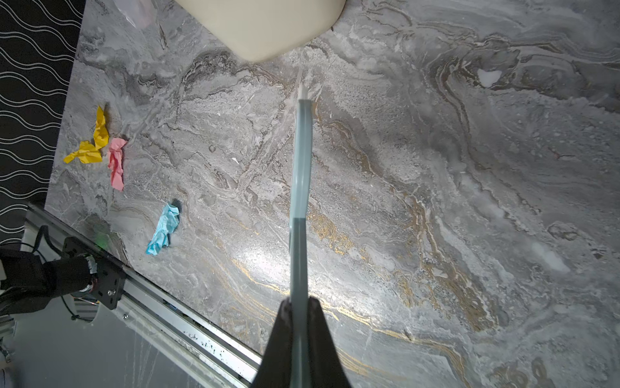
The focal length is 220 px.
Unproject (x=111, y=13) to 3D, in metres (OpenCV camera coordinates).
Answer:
(-0.411, -0.360, 0.475)

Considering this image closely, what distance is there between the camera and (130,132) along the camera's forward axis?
43.4cm

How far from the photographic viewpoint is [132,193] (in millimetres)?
424

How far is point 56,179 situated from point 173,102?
401 mm

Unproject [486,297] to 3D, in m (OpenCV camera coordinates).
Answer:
(0.195, 0.105, 0.224)

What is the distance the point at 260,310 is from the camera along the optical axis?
1.035ft

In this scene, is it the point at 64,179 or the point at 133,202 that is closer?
the point at 133,202

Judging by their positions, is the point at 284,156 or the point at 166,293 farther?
the point at 166,293

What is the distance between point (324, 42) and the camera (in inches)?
11.75

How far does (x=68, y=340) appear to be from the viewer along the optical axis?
1.533ft

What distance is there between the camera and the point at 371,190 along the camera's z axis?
26.9 cm

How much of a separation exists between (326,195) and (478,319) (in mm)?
202

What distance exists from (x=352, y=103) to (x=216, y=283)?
0.322 m

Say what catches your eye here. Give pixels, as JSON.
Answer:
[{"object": "brush", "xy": [300, 168]}]

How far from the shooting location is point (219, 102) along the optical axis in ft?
1.175

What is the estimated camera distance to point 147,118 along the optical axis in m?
0.418

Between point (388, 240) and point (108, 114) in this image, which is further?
point (108, 114)

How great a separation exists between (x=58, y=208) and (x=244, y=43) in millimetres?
596
